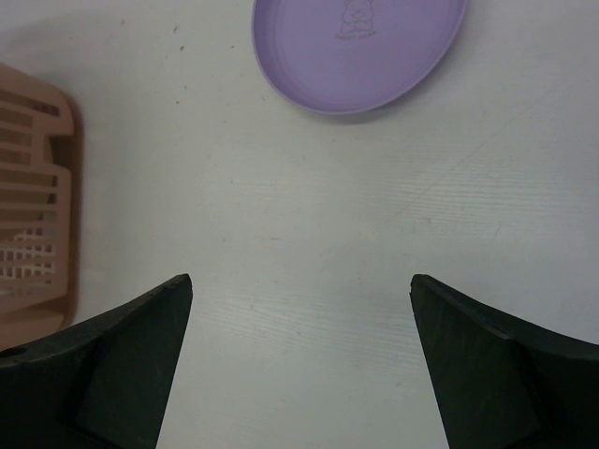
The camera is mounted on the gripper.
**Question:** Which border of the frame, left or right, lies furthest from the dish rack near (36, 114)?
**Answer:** right

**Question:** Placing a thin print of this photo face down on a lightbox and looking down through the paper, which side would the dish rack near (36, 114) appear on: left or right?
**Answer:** right

